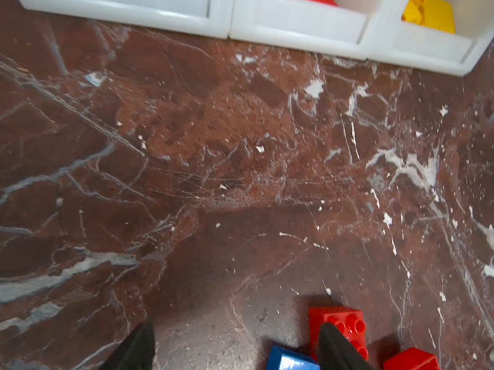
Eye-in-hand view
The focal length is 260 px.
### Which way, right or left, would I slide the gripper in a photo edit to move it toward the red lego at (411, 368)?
Right

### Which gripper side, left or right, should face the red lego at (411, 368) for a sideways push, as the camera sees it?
Right

